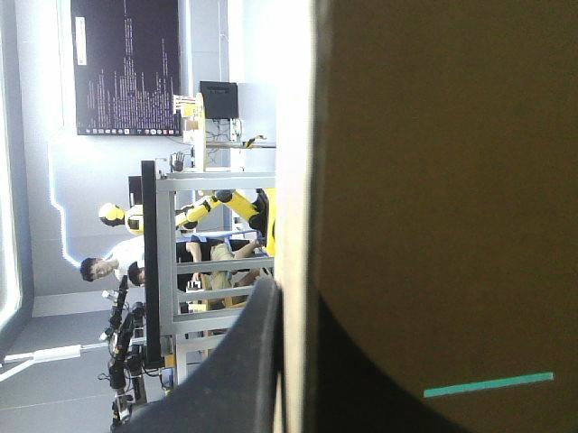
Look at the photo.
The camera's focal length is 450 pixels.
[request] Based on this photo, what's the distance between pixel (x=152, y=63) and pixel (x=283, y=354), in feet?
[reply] 17.2ft
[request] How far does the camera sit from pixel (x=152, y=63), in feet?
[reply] 16.1ft
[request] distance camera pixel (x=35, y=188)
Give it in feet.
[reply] 15.9ft
